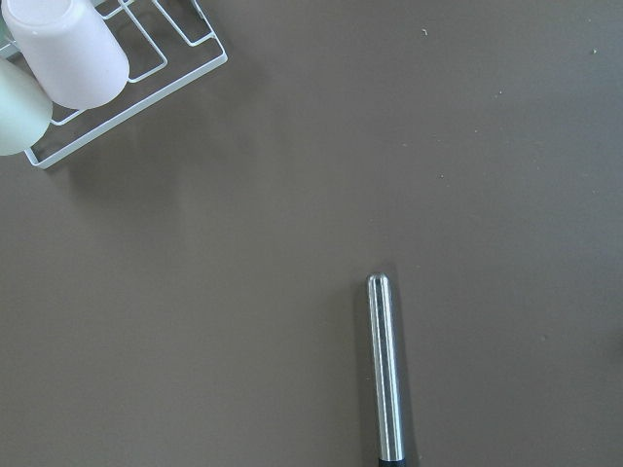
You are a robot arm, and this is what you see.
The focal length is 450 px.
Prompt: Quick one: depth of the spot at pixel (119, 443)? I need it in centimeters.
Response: 44.6 centimeters

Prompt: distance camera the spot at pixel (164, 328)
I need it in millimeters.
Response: 456 millimeters

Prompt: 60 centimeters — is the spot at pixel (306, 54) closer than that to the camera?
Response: yes

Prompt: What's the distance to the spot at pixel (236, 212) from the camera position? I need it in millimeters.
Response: 465 millimeters

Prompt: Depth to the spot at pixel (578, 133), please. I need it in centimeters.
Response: 46.5 centimeters

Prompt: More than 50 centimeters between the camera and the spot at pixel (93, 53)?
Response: no

